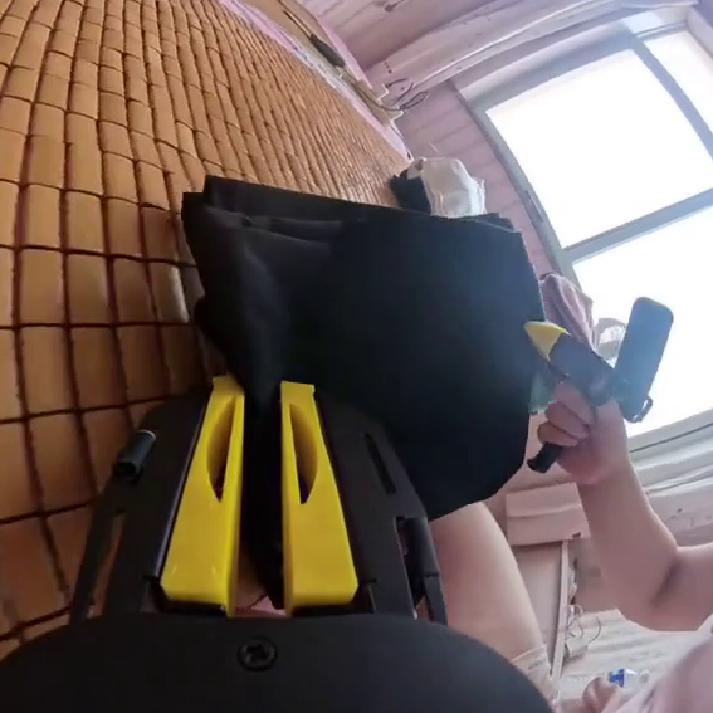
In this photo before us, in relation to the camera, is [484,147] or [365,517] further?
[484,147]

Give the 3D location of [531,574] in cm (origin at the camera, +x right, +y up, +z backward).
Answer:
(92.8, -103.8, -149.4)

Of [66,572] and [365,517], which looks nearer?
[365,517]

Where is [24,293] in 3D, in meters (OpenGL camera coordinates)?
(-0.155, 0.033, -0.117)

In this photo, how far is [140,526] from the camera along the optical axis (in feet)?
0.195

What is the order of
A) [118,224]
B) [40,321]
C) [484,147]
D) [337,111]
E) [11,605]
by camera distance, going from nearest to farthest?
[11,605], [40,321], [118,224], [337,111], [484,147]

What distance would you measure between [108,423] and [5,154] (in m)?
0.174

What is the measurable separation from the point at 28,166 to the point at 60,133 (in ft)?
0.149

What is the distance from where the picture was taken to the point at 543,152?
1798mm

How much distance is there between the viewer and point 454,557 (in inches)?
15.92

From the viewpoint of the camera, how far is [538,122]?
70.73 inches

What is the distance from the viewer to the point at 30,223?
0.410 feet

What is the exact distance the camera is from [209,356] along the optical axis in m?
0.206

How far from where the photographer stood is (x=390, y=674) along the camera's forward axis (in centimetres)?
4.2

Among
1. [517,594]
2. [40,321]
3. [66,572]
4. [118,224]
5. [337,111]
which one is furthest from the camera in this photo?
[337,111]

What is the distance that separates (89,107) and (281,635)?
329 mm

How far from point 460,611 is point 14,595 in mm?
424

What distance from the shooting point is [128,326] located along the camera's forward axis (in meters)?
0.166

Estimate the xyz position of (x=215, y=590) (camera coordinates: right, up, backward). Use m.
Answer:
(-0.024, -0.044, -0.053)

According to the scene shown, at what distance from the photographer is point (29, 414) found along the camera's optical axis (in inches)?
4.26

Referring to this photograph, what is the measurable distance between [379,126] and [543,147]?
132.0 centimetres

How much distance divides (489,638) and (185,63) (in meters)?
0.742

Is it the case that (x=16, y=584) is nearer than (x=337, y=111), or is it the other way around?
(x=16, y=584)
